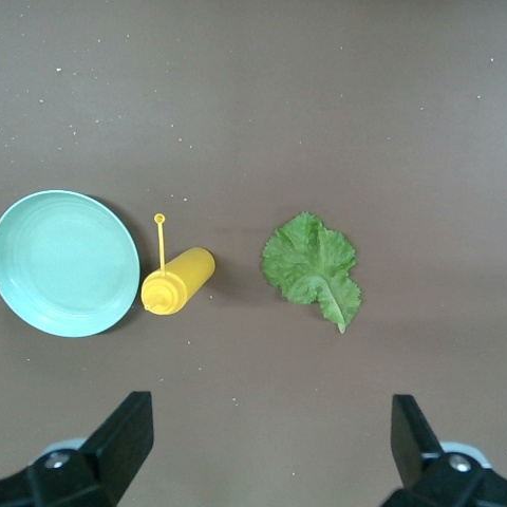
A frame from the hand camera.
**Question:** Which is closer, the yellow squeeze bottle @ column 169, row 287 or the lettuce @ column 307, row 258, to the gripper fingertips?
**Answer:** The yellow squeeze bottle.

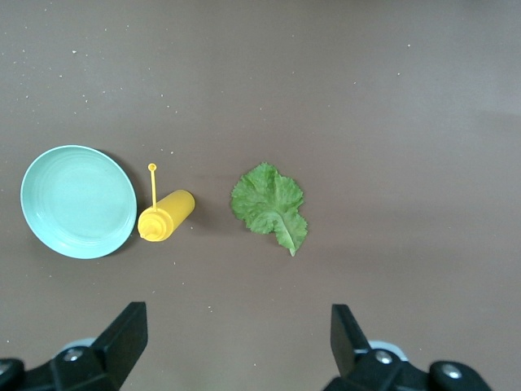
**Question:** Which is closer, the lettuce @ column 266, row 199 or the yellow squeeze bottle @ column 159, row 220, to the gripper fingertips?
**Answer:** The yellow squeeze bottle.

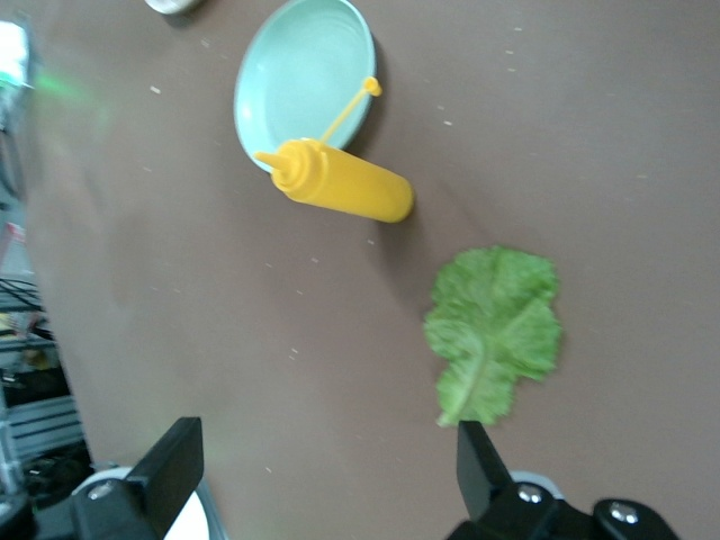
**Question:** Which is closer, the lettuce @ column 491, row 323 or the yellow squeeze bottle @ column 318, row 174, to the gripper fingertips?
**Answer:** The yellow squeeze bottle.

